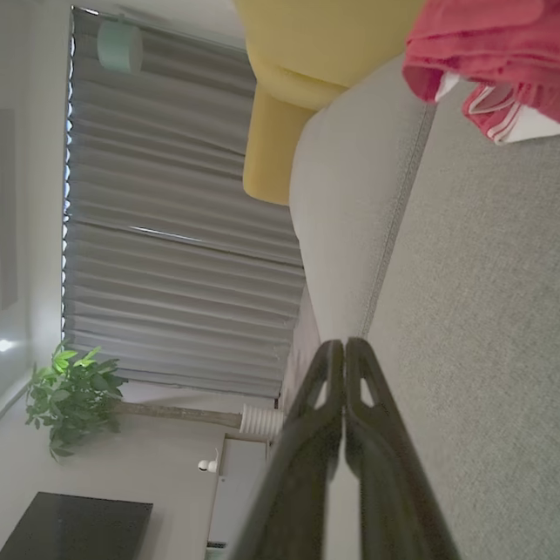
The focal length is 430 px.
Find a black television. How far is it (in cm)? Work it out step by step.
Pixel: (70, 545)
Edge pixels: (5, 543), (136, 557)
Apparent size = sqrt((136 - 5)^2 + (557 - 543)^2) = 132 px
Real size: about 69.2 cm
Depth = focal length * real size / apparent size = 430 * 69.2 / 132 = 225.4 cm
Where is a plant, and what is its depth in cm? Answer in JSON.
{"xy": [75, 392], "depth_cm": 309.8}
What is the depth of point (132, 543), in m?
2.435
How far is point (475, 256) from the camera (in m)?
0.240
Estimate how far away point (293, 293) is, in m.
3.914
